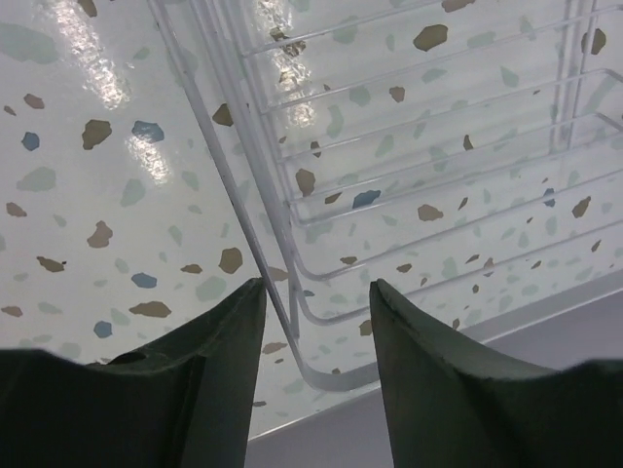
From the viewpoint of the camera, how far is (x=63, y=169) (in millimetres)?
204

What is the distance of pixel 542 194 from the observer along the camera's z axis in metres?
0.296

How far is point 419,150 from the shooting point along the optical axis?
25.0cm

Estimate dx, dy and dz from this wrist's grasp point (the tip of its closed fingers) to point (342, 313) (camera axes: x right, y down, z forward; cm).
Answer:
(2.0, 4.2, 16.4)

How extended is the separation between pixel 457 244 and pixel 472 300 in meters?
0.073

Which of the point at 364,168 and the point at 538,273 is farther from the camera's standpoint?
the point at 538,273

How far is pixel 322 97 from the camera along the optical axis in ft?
0.710

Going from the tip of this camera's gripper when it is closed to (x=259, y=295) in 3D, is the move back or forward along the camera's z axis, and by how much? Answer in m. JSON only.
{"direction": "back", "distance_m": 0.019}

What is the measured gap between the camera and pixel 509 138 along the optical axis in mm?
261

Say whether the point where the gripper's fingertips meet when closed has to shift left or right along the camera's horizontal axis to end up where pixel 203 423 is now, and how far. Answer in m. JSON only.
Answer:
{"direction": "left", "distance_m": 0.021}

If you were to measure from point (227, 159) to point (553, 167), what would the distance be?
23.7cm

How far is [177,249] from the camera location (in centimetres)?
24.6

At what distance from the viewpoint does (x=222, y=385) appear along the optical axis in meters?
0.085

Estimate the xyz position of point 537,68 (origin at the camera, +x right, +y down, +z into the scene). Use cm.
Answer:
(13.7, -10.8, 23.8)

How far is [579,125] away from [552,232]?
3.65 inches

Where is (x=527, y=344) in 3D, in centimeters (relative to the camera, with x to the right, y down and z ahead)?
(22.8, 11.5, 41.7)

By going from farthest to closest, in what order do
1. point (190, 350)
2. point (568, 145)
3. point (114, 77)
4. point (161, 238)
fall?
point (568, 145) > point (161, 238) > point (114, 77) > point (190, 350)

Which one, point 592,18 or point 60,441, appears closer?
point 60,441

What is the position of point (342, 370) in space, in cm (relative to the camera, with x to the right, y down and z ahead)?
(2.1, 12.0, 35.3)

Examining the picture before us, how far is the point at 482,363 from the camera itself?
0.071 m

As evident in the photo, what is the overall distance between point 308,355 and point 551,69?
0.276 m

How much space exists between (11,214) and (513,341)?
458 mm

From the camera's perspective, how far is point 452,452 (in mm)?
65

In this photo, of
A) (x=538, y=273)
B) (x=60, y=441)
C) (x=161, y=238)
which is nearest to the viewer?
(x=60, y=441)

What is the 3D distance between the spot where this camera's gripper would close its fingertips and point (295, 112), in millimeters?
114

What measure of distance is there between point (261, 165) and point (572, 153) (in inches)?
9.06

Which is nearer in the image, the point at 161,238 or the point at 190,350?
the point at 190,350
